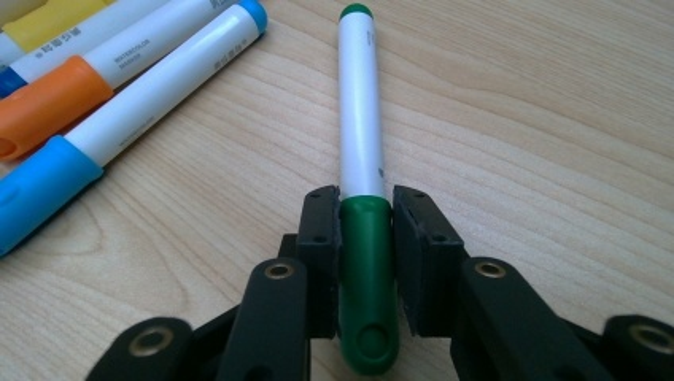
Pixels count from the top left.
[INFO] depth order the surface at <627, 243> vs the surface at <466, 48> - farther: the surface at <466, 48>
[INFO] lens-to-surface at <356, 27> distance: 13 cm
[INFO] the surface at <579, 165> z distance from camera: 13 cm
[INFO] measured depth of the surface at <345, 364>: 8 cm
